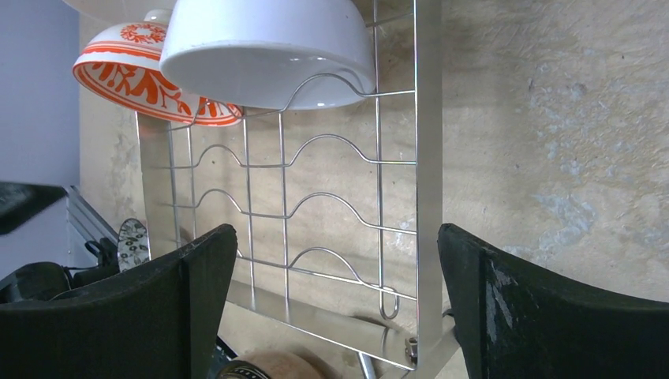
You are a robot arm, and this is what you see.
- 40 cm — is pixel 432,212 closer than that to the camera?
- Yep.
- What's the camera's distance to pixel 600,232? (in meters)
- About 0.177 m.
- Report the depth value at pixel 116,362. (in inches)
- About 2.8 in.
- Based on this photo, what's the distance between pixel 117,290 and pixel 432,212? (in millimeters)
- About 137 mm.
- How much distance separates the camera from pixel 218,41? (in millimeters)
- About 150 mm.
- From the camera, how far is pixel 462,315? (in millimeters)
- About 121 mm.
